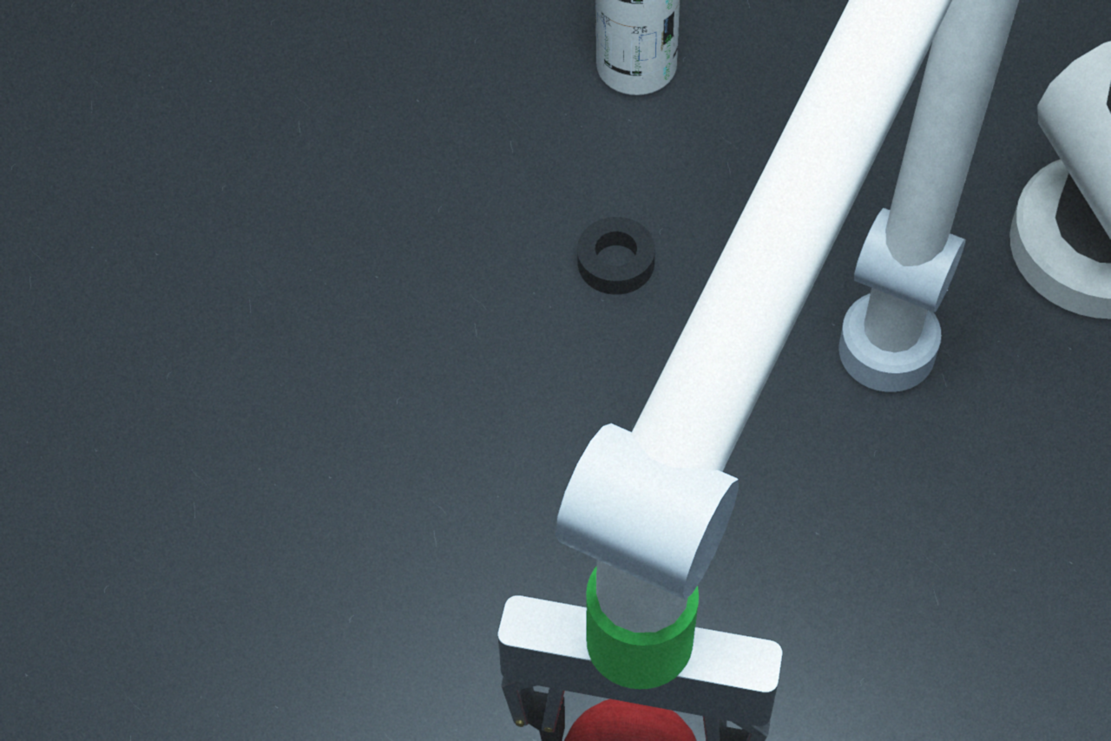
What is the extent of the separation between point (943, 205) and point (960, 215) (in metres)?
0.253

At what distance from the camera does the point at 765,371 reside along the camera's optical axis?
75.2cm

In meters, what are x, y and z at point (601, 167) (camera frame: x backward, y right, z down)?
(-1.427, 0.037, -0.162)

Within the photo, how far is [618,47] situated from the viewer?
1.414 meters

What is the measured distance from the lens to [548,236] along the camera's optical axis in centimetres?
139.4

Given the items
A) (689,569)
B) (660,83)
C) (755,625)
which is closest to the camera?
(689,569)

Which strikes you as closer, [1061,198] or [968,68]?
[968,68]

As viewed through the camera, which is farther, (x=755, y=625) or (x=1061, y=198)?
(x=1061, y=198)

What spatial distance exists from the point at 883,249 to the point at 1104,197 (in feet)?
0.536

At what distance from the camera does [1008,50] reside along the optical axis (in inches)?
58.11

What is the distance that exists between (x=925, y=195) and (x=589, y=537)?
499 millimetres

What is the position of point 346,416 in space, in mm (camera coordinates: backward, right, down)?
(-1317, -153, 34)

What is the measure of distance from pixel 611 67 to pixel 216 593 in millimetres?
525

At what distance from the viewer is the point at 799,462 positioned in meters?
1.287

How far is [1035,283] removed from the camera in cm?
134.6

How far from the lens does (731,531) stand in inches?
49.61

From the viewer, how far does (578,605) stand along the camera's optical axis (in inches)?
48.62

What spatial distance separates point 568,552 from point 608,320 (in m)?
0.194

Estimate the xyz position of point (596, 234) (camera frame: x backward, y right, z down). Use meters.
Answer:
(-1.371, 0.032, -0.104)

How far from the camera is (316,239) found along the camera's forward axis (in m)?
1.400

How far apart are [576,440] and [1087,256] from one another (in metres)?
0.403

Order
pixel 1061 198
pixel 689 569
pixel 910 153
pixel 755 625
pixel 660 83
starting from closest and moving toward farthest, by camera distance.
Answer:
pixel 689 569 → pixel 910 153 → pixel 755 625 → pixel 1061 198 → pixel 660 83
